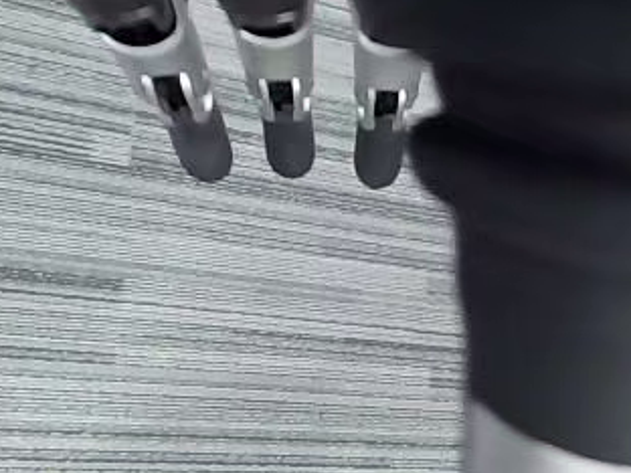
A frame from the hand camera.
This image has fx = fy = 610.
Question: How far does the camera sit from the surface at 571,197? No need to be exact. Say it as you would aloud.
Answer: Thirty-nine millimetres

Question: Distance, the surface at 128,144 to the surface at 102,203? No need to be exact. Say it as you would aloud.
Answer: Sixty-seven millimetres

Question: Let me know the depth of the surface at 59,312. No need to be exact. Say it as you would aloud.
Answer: Five hundred seventy-eight millimetres

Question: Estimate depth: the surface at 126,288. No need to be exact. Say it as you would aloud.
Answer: Five hundred ninety-eight millimetres

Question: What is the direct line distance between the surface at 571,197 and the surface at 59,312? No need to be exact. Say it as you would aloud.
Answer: Five hundred ninety-nine millimetres

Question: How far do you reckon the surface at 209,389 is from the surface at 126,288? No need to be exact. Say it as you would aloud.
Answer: One hundred twenty-four millimetres

